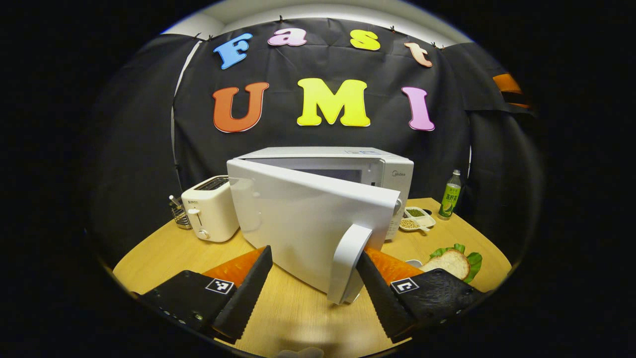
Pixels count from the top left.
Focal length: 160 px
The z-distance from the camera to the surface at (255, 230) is 279 mm.
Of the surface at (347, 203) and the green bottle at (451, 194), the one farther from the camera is the green bottle at (451, 194).
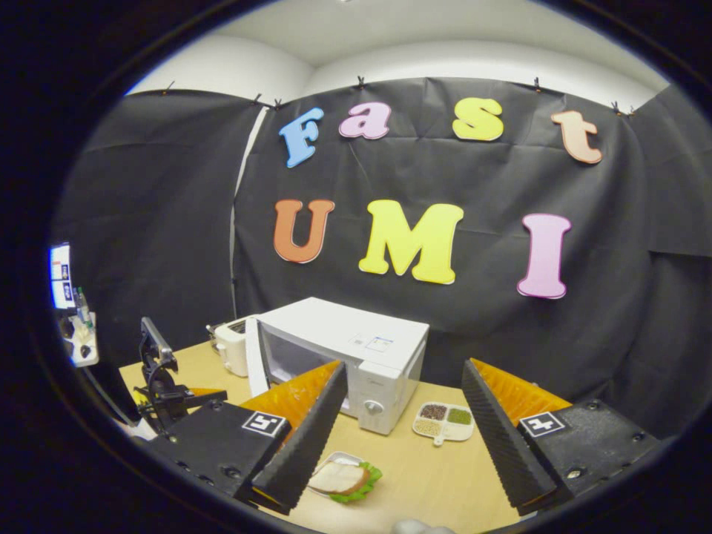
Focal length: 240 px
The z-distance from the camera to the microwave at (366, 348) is 492 mm.
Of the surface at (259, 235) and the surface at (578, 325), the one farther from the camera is the surface at (259, 235).
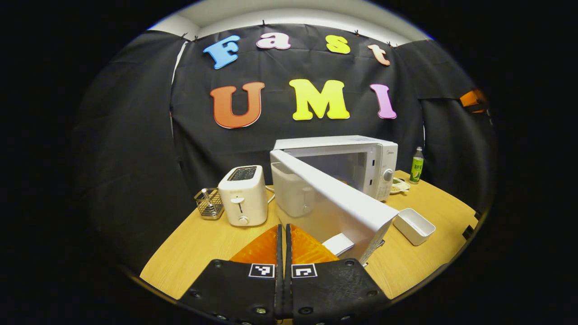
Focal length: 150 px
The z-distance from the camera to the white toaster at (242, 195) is 358 mm.
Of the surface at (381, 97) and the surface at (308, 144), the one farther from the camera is the surface at (381, 97).
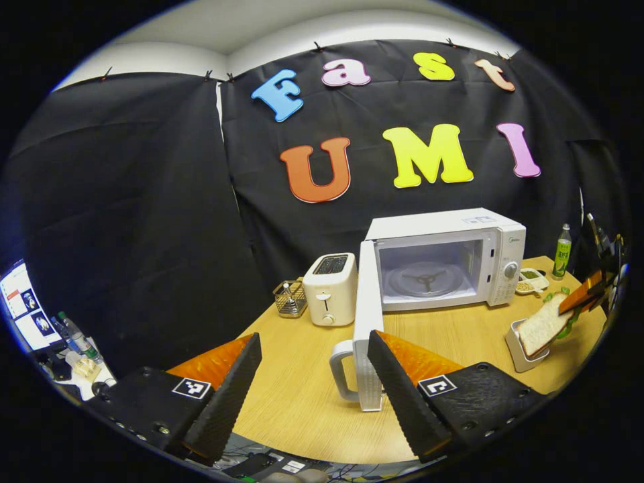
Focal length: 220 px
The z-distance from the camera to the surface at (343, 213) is 857 mm.
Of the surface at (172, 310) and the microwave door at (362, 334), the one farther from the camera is the surface at (172, 310).
